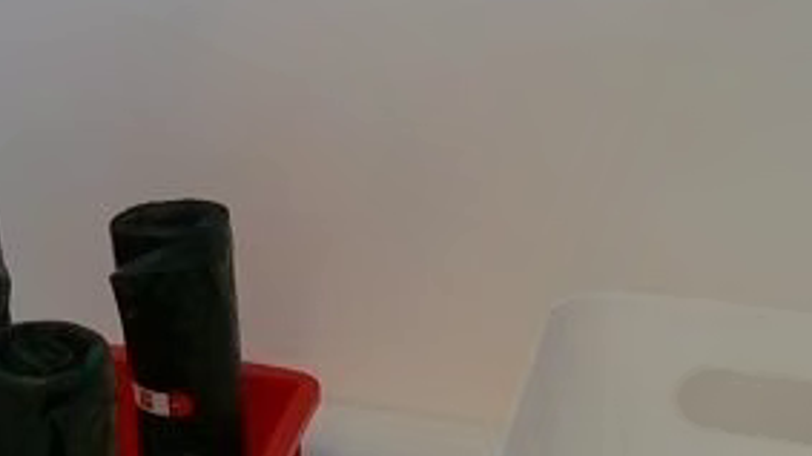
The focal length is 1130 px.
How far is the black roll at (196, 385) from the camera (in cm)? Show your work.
True size ≈ 4.1 cm
Edges: (135, 390), (238, 382)
Size in the image = √((238 - 135)² + (390 - 382)²) = 103 px
Depth = focal length · true size / size in the image = 1130 · 4.1 / 103 = 45.0 cm
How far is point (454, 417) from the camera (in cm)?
60.8
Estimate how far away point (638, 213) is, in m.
0.536
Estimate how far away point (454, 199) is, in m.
0.561
